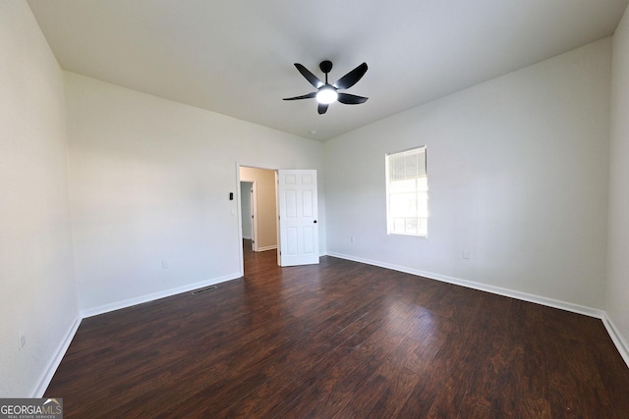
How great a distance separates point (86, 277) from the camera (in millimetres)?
2543

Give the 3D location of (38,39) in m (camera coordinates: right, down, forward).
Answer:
(-2.44, -1.50, 1.82)

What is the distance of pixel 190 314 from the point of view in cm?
255

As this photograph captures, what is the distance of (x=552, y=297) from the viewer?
97.3 inches

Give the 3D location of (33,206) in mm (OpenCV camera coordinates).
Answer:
(-2151, -23, 1582)

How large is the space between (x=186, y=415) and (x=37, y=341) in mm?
1291

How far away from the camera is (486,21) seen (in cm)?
189

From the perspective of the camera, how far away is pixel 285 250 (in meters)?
4.54

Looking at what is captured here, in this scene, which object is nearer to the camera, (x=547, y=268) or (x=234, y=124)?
(x=547, y=268)

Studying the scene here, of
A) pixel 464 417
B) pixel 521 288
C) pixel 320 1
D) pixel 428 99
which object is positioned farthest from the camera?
pixel 428 99

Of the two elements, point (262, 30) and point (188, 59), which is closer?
point (262, 30)

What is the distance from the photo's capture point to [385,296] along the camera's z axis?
9.43 feet

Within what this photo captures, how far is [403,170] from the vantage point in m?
3.89

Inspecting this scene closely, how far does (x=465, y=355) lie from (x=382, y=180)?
302 cm

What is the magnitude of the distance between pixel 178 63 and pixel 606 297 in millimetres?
5274

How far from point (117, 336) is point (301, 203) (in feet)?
11.1

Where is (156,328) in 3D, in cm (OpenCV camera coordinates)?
(-174, 131, 228)

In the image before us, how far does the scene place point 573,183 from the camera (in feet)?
7.64

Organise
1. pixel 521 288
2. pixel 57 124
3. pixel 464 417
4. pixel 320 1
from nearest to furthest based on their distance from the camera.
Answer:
pixel 464 417
pixel 320 1
pixel 57 124
pixel 521 288

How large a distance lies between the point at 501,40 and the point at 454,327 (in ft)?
9.83

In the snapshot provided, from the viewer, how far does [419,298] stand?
9.16 ft

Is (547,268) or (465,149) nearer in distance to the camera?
(547,268)

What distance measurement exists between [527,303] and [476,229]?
40.6 inches
